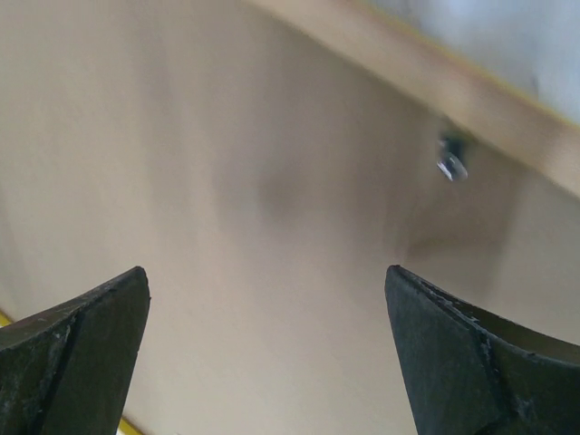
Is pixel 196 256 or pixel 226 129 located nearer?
pixel 226 129

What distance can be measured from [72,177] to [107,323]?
0.506 ft

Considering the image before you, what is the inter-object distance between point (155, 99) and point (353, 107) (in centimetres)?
9.6

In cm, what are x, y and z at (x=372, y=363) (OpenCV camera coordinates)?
(4.0, 7.2, 19.4)

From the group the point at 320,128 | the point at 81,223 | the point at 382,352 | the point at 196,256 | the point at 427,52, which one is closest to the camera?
the point at 427,52

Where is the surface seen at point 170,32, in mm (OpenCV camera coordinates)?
(-52, -81, 170)

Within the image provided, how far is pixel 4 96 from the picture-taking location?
8.90 inches

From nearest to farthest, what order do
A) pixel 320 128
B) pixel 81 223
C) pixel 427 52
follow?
pixel 427 52 < pixel 320 128 < pixel 81 223

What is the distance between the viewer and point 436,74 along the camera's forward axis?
137mm

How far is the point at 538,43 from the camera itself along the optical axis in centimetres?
12.3

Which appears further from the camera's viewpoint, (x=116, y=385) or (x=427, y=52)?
(x=427, y=52)

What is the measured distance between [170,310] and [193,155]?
0.104 metres

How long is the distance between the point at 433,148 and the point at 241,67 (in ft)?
0.275

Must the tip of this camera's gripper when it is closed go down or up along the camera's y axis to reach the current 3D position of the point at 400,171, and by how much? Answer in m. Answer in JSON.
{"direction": "up", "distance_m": 0.039}

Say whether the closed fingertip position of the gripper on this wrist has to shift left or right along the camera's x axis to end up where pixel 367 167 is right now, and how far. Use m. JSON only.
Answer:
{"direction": "right", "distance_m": 0.040}

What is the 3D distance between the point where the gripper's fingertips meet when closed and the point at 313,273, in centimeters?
4.4

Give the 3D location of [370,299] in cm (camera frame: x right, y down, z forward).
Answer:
(3.7, 3.8, 18.1)

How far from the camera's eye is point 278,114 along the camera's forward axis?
0.541 feet

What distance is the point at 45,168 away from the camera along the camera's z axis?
9.28 inches

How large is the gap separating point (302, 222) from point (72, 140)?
0.142m

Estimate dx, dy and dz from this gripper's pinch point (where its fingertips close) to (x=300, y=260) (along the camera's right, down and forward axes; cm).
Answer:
(1.4, -0.1, 3.9)

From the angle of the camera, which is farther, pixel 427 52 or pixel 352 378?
pixel 352 378

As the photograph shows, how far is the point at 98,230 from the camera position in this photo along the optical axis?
23.8 centimetres

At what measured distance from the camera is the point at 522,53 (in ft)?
0.412

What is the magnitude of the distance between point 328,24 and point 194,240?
0.125 metres

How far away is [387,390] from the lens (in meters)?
0.196

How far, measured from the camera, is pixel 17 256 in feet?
0.934
